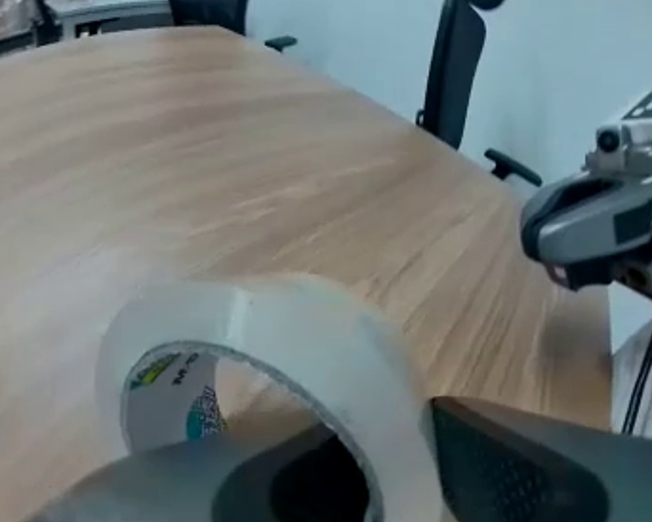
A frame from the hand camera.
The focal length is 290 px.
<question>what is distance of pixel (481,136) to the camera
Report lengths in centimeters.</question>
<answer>About 109.5 cm.</answer>
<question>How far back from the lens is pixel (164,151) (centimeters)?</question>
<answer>About 27.1 cm.</answer>
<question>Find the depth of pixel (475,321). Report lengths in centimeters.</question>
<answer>About 21.3 cm.</answer>
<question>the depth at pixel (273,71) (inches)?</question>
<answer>About 20.3 in.</answer>
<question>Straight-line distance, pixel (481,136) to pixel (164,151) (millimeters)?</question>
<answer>About 1262 mm.</answer>
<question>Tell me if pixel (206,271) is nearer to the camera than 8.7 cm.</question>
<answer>No.</answer>
